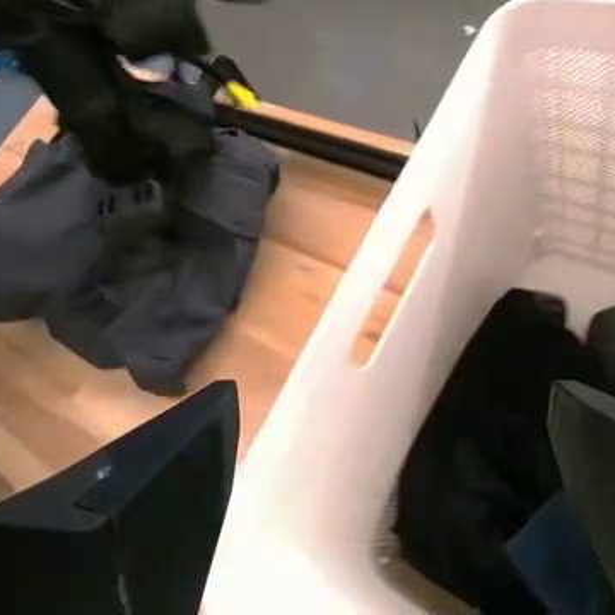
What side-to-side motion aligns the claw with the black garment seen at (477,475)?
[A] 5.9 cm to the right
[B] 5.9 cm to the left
A
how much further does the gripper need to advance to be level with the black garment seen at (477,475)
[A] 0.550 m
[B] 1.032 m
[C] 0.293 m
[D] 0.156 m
D
